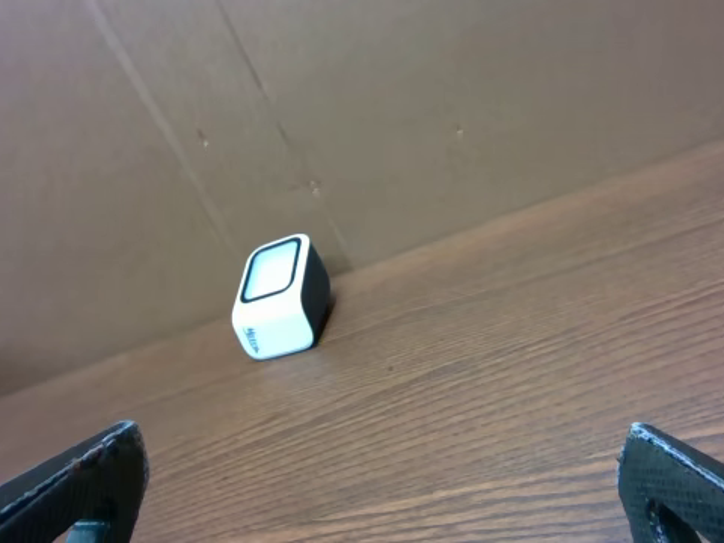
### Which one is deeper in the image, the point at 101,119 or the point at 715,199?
the point at 101,119

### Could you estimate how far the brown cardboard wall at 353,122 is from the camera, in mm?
582 mm

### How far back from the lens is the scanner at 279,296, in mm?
523 mm

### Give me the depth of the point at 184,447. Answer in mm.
474 mm

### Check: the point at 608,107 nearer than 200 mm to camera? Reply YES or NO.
NO

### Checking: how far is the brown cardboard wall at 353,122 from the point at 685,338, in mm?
412 mm

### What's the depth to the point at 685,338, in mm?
319 mm

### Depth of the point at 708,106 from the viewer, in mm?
519 mm

